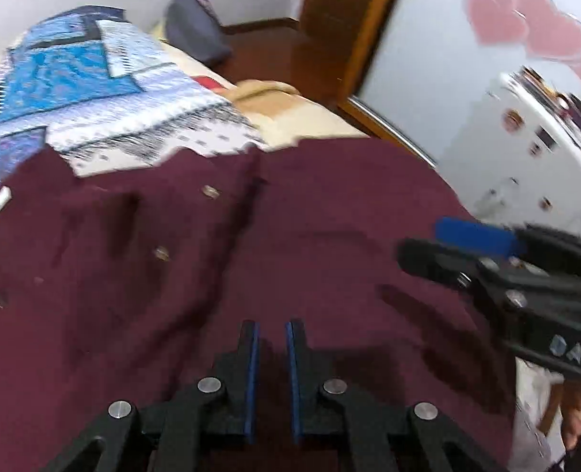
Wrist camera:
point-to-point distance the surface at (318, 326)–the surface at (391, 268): 7.7 cm
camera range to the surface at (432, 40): 73.2 cm
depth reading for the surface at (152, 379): 11.8 cm
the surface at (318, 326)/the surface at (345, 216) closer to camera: the surface at (318, 326)
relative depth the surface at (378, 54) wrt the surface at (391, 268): 72.0 cm
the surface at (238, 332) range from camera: 15.5 cm
